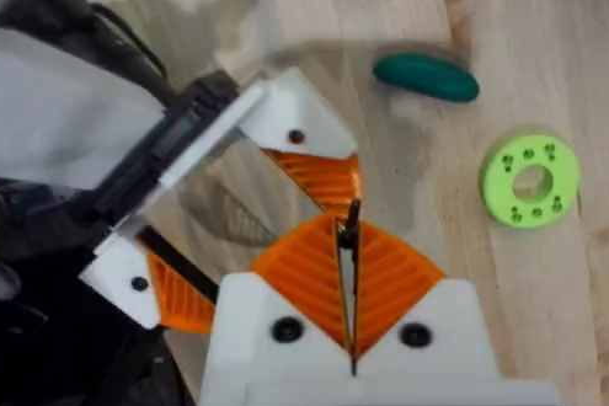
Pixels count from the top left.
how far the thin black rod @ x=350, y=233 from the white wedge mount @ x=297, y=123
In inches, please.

3 inches

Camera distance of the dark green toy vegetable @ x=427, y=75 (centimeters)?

37 centimeters

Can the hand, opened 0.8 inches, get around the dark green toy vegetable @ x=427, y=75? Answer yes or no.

no

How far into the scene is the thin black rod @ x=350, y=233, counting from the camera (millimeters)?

182 millimeters

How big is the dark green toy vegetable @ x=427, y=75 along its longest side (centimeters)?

9 centimeters

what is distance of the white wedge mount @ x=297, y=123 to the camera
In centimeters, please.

23 centimeters

